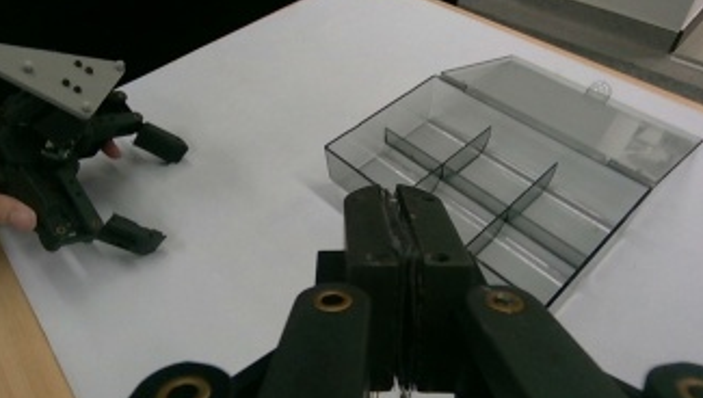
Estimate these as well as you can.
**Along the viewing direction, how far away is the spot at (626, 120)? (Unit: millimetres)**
The z-distance from the camera to the spot at (626, 120) is 402 mm.

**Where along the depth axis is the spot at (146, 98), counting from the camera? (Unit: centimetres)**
In camera coordinates, the spot at (146, 98) has a depth of 47.5 cm.

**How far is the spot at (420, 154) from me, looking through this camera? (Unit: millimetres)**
The camera sees the spot at (420, 154) at a depth of 384 mm.

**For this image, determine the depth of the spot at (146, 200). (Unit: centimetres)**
From the viewpoint of this photo, the spot at (146, 200) is 38.3 cm away.

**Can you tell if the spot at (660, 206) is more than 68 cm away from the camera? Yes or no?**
No

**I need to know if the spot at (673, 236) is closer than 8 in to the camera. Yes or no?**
No

